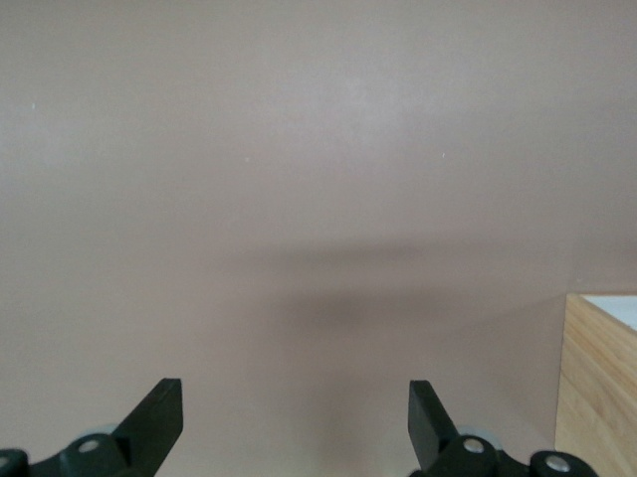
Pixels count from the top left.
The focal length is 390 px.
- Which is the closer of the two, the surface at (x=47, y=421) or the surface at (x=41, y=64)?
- Of the surface at (x=41, y=64) and the surface at (x=47, y=421), the one nearer the lens is the surface at (x=41, y=64).
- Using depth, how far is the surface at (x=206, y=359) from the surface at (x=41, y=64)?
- The straight-line distance between the surface at (x=206, y=359) and the surface at (x=41, y=64) is 0.511 m.
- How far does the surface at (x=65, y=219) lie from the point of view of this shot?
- In camera coordinates, the surface at (x=65, y=219) has a depth of 0.609 m.
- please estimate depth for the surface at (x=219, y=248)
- From where the picture was taken, the surface at (x=219, y=248) is about 0.598 m away.
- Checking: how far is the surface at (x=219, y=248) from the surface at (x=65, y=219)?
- A string stretched from the surface at (x=219, y=248) to the surface at (x=65, y=219) would measure 0.255 m.
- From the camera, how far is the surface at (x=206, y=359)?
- The surface at (x=206, y=359) has a depth from the camera of 0.640 m.
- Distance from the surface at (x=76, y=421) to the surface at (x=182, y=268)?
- The segment joining the surface at (x=182, y=268) and the surface at (x=76, y=421) has a length of 0.364 m.
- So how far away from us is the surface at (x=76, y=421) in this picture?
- The range from the camera to the surface at (x=76, y=421) is 0.685 m.
